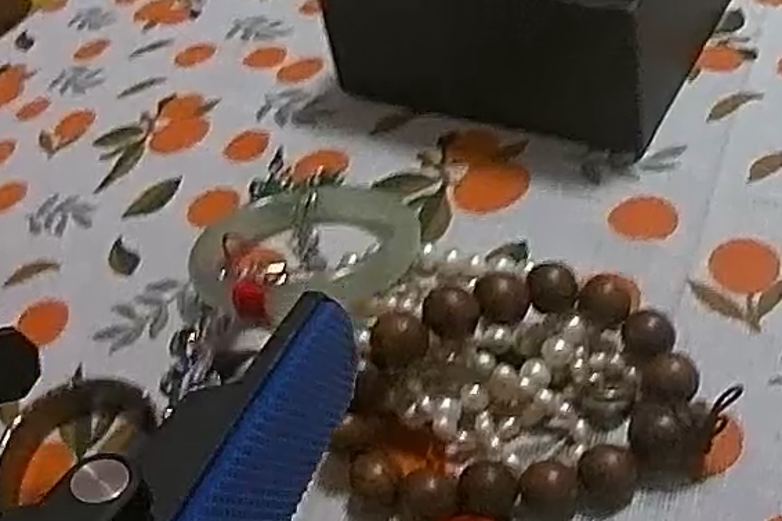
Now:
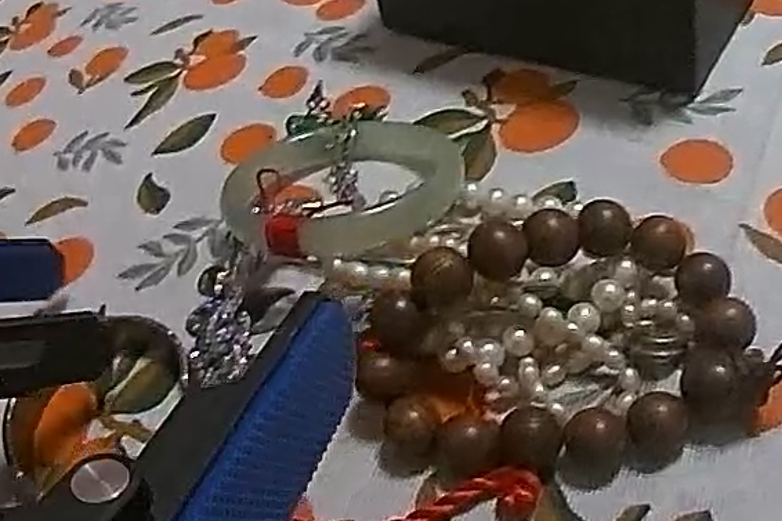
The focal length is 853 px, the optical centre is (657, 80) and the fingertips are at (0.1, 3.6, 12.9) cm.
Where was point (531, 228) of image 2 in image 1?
[482, 290]
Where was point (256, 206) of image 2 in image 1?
[222, 269]
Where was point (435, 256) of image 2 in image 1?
[392, 319]
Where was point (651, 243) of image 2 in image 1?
[599, 301]
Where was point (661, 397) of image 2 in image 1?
[610, 448]
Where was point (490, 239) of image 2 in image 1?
[444, 301]
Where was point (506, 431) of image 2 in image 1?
[464, 483]
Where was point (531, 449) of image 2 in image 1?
[488, 500]
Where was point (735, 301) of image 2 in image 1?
[678, 356]
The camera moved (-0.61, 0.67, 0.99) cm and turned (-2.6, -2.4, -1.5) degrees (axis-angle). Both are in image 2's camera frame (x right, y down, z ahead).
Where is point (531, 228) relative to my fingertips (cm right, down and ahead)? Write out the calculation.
Same point in image 1: (482, 290)
Lens distortion: too large to triangulate
Estimated depth ≈ 19.5 cm
Right of the camera = (x − centre x) × depth / focal length = (531 − 657) × 19.5 / 853 = -2.9 cm
Down from the camera = (y − centre y) × depth / focal length = (228 − 80) × 19.5 / 853 = 3.4 cm
From the fingertips = (right, down, depth) − fingertips = (-2.9, 3.4, 19.5) − (0.1, 3.6, 12.9) = (-3.0, -0.2, 6.6) cm
Between the fingers? no
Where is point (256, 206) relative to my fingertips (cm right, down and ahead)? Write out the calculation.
Same point in image 1: (222, 269)
Lens distortion: too large to triangulate
Estimated depth ≈ 21.6 cm
Right of the camera ≈ -11.1 cm
Down from the camera ≈ 3.5 cm
From the fingertips = (right, down, depth) − fingertips = (-11.1, 3.5, 21.6) − (0.1, 3.6, 12.9) = (-11.2, -0.1, 8.7) cm
Between the fingers? no
